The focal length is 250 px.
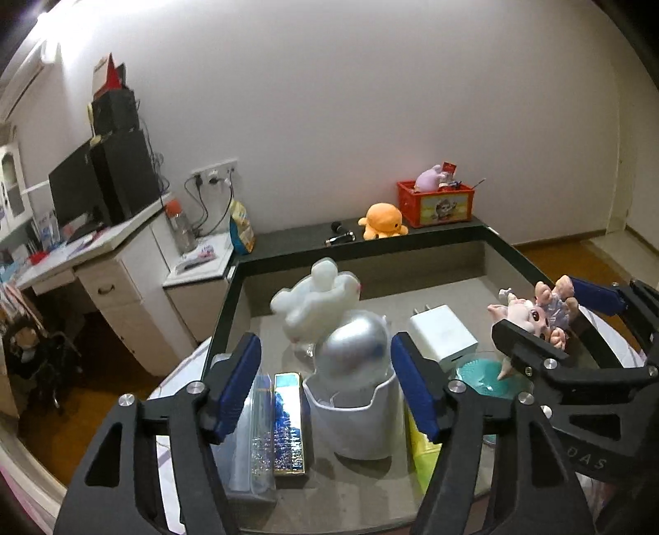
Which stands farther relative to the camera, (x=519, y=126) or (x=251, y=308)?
(x=519, y=126)

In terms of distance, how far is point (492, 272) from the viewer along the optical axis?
0.24m

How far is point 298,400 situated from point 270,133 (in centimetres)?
109.7

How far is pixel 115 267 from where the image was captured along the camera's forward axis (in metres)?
0.66

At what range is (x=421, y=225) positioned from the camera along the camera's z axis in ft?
3.45

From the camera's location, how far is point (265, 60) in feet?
2.59

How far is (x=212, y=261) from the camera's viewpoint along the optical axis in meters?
0.96

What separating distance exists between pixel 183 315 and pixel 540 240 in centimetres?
237.5

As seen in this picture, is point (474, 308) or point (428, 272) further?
point (428, 272)

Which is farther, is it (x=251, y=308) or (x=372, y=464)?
(x=251, y=308)

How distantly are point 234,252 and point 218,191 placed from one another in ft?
1.01

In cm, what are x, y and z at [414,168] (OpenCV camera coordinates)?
(44.6, -50.2, 111.8)

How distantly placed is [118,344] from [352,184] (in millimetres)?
1723

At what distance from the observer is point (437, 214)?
3.371 ft

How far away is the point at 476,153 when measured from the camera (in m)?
1.07

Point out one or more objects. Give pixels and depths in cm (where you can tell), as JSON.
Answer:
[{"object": "silver dome", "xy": [354, 346], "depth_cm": 11.6}, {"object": "white charger", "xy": [443, 333], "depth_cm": 17.5}, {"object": "dark-rimmed table", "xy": [231, 296], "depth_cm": 21.0}, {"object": "red crate", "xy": [437, 201], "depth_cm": 99.6}, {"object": "orange plush", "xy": [383, 222], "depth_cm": 94.6}, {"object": "clear plastic box", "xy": [247, 432]}]

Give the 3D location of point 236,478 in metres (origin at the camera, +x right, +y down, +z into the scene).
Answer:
(-0.040, 0.097, 0.084)

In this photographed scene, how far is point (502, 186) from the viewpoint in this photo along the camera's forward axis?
1.18m
